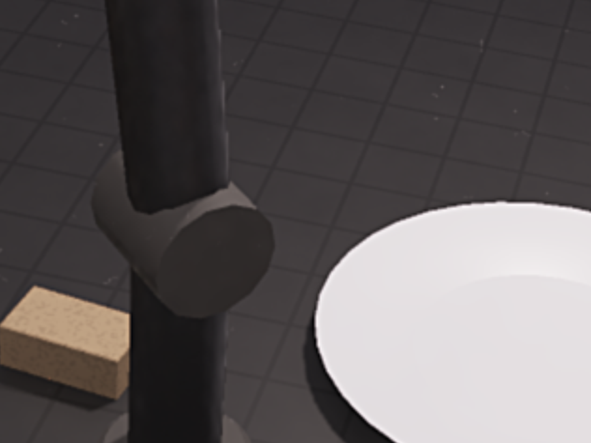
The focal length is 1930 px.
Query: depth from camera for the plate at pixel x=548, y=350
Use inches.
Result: Around 39.7 inches.
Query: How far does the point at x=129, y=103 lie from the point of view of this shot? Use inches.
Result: I'd say 29.8 inches.
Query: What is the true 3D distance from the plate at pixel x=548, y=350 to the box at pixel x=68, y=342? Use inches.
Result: About 9.8 inches.
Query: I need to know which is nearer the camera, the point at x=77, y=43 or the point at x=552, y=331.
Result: The point at x=552, y=331 is closest.
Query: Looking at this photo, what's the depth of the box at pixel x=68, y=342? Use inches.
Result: The depth is 37.6 inches.
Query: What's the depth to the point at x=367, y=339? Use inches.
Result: 39.2 inches from the camera.
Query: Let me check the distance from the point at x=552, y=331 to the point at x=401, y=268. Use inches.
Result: Estimated: 3.5 inches.
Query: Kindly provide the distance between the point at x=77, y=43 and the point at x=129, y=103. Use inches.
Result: They're about 19.6 inches apart.
